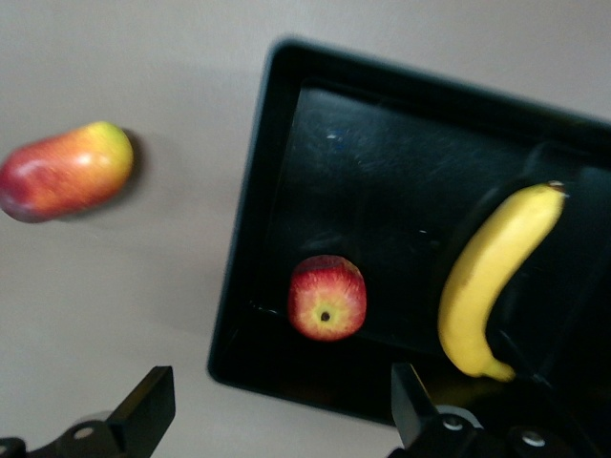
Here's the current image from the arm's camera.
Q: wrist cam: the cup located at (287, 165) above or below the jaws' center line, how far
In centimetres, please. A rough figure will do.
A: I can't see the cup here.
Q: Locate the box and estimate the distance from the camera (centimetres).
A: (243, 248), 27 centimeters
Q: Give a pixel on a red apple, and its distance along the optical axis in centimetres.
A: (326, 298), 29 centimeters
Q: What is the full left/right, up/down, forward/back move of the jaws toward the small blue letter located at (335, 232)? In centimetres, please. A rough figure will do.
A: I can't see the small blue letter here.
